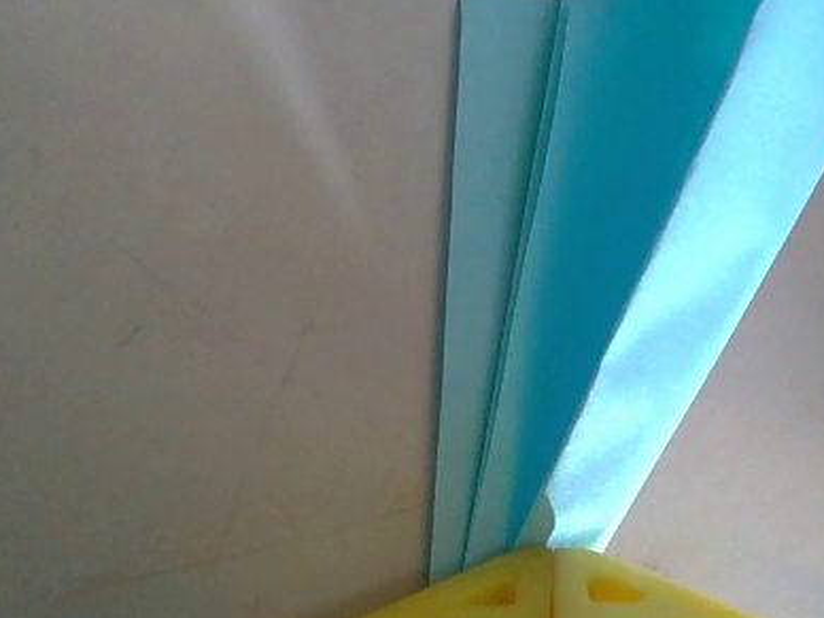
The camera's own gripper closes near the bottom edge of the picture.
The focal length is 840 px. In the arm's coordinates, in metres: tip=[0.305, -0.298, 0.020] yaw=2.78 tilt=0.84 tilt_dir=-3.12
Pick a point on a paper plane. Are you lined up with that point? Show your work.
Paper plane: at (644, 200)
Where the gripper would land if lowered vertically: (531, 583)
Offset right in the picture ≈ 0.002 m
Offset up in the picture ≈ 0.045 m
Picture right, in the arm's axes = (cos(yaw), sin(yaw)) = (cos(2.78), sin(2.78)) = (-0.935, 0.354)
Picture up, in the arm's axes = (-sin(yaw), cos(yaw)) = (-0.354, -0.935)
Move = offset right × picture right + offset up × picture up = 0.002 × (-0.935, 0.354) + 0.045 × (-0.354, -0.935) = (-0.018, -0.041) m
New position = tip + move = (0.305, -0.298) + (-0.018, -0.041) = (0.287, -0.339) m
Length of the move = √((-0.018)² + (-0.041)²) = 0.045 m
Lined up (within 0.02 m)? 0.045 ≥ 0.02, so no
